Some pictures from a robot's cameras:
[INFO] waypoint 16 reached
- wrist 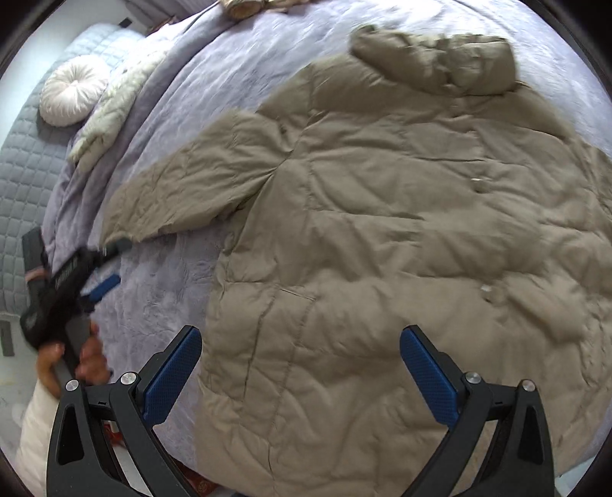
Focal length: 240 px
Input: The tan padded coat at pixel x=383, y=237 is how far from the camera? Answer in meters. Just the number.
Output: 0.200
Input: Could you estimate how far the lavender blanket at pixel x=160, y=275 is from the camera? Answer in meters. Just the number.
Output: 0.318
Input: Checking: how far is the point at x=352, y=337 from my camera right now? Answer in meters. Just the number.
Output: 0.178
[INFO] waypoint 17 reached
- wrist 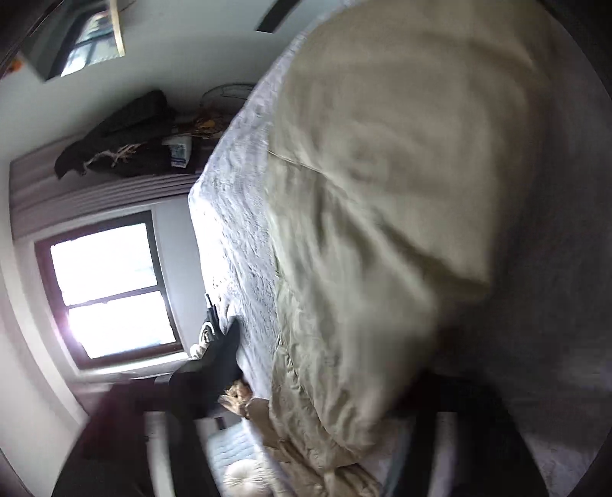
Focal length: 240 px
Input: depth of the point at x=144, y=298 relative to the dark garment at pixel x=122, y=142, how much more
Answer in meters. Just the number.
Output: 0.807
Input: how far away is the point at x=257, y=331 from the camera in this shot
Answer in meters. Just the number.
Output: 0.426
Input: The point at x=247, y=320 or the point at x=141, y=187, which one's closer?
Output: point at x=247, y=320
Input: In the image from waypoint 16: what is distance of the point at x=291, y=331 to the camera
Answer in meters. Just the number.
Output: 0.203
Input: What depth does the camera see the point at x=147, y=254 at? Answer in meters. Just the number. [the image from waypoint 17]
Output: 1.714
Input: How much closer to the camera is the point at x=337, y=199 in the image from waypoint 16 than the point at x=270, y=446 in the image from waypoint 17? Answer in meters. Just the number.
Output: 0.179
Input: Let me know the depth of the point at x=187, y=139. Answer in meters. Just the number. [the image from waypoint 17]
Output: 1.245
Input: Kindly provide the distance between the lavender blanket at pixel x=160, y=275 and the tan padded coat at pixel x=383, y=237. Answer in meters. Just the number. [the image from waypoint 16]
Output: 0.313
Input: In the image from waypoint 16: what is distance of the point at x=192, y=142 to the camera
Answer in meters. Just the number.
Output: 0.320
